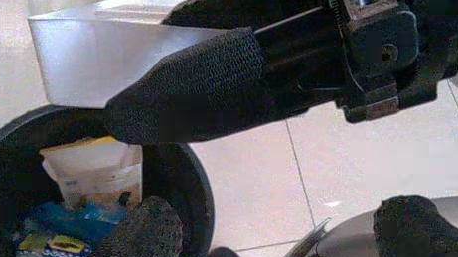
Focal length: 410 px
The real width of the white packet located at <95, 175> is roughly 10.8 centimeters.
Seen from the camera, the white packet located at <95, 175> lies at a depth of 50.5 centimeters.
